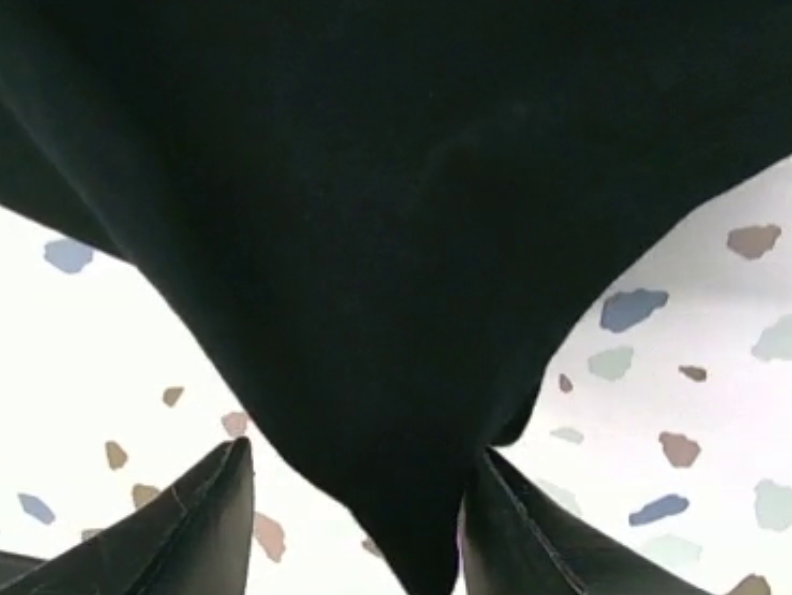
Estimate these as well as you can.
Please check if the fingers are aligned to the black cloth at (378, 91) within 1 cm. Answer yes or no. No.
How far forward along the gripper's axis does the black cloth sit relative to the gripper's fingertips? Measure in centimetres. 7.7 cm.
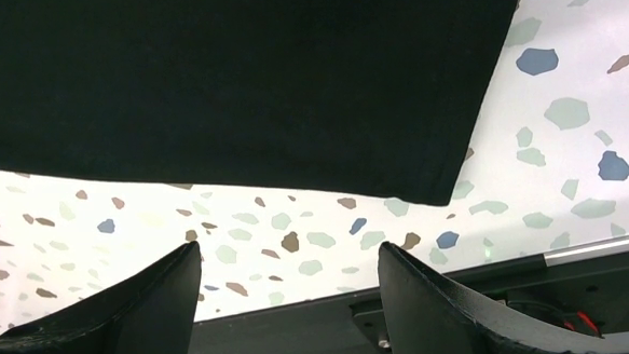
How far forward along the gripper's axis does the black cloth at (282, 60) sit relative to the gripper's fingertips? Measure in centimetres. 8.3 cm.
